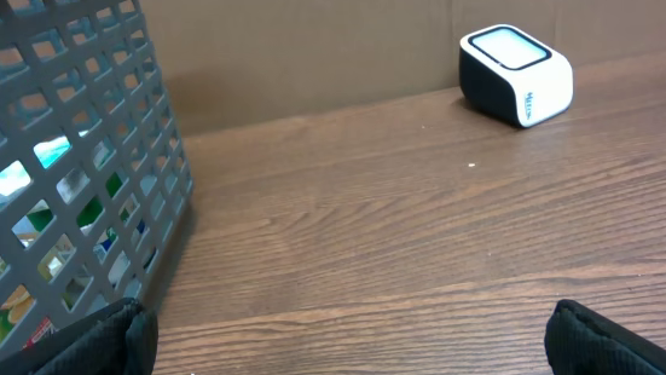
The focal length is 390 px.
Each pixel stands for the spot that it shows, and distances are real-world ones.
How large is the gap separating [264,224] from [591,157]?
335 millimetres

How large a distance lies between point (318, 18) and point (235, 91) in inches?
6.67

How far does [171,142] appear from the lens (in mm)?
368

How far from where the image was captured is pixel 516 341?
9.71 inches

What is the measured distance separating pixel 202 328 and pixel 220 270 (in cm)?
6.2

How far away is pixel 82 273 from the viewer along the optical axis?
22.9 cm

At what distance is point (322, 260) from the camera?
0.341 m

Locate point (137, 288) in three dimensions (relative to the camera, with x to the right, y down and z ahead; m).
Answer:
(-0.139, 0.072, 0.281)

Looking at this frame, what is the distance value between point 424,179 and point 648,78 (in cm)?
35.4

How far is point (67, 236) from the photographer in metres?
0.219

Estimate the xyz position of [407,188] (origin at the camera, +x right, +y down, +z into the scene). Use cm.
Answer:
(7.8, 0.1, 40.6)

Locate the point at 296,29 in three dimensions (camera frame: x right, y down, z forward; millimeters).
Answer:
(-52, -226, 559)

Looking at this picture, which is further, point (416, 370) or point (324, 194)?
point (324, 194)

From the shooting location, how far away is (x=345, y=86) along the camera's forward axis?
23.77 inches

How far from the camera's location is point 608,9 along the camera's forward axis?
1.761 feet

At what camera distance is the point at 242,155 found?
54.3 centimetres

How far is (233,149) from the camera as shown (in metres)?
0.563

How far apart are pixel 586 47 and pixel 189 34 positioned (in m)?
0.582

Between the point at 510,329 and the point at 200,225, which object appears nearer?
the point at 510,329

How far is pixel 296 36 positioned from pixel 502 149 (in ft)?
1.069

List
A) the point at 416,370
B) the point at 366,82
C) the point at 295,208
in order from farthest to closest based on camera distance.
the point at 366,82, the point at 295,208, the point at 416,370

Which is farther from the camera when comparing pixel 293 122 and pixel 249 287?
pixel 293 122

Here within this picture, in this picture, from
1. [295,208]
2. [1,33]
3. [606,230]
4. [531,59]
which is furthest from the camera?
[531,59]
